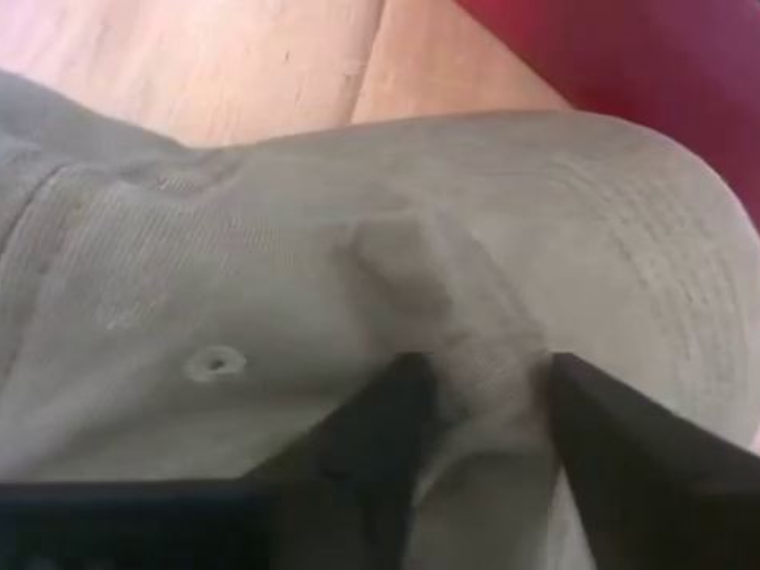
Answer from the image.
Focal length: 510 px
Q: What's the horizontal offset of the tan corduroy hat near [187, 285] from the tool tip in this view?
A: 5.8 centimeters to the left
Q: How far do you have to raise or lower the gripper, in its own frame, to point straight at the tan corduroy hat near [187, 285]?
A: 2.3 centimeters up
